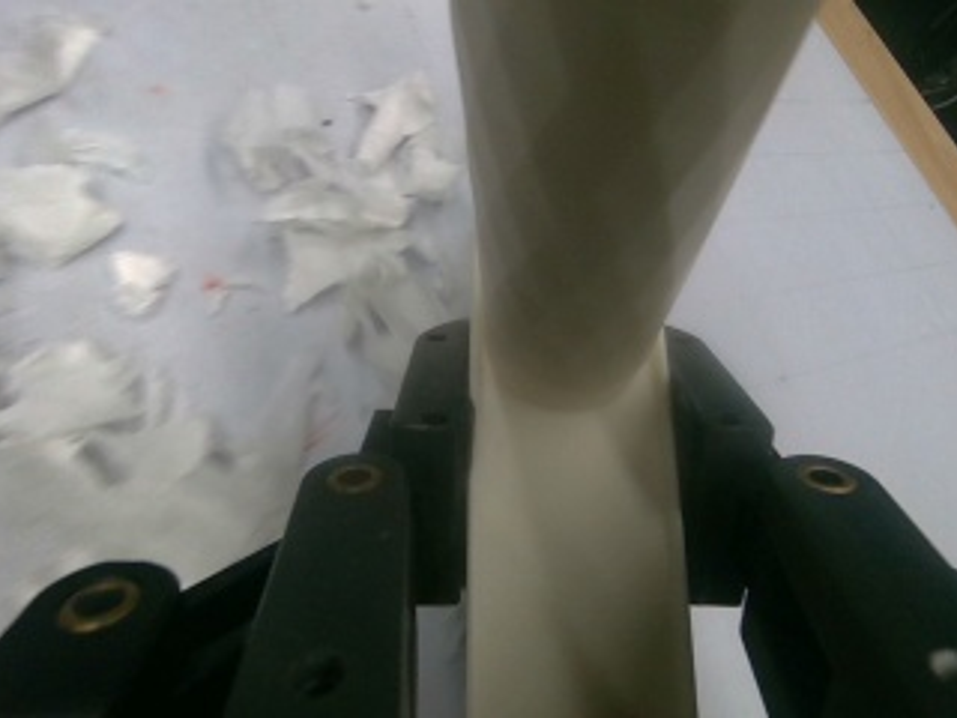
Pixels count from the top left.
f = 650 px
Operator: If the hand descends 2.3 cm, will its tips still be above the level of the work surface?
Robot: Yes
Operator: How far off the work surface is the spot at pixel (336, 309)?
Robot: 0.0 cm
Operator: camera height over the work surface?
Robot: 14.3 cm
